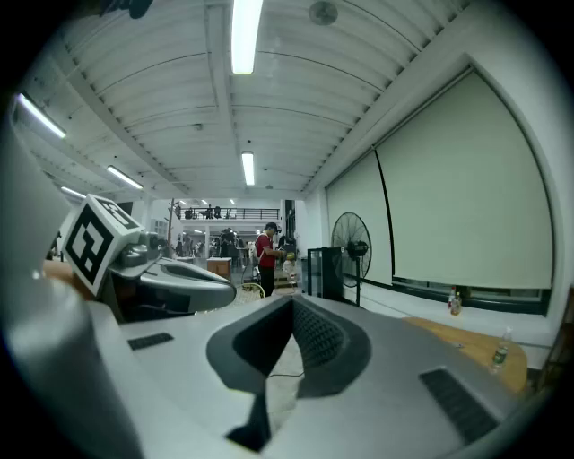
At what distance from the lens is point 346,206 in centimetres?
261.0

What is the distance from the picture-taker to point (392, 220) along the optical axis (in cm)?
157.5

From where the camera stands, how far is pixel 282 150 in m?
2.449

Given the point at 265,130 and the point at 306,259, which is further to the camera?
the point at 306,259

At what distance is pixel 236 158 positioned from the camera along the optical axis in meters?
2.412

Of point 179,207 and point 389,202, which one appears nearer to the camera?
point 389,202

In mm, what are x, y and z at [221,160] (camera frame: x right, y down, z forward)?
(-1488, -1496, 2538)

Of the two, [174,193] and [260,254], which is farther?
[174,193]

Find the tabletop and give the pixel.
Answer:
(471, 345)

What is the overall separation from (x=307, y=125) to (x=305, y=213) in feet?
9.421

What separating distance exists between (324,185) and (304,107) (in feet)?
6.733

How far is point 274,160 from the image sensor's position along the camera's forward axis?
278.8 centimetres

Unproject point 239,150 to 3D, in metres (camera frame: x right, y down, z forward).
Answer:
(-0.996, -1.541, 2.314)

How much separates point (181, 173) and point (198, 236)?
255.4 cm

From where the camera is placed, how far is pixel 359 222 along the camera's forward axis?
1.287 metres

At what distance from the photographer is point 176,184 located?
308.9cm

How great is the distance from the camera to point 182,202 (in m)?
4.237

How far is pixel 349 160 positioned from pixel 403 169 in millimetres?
1108
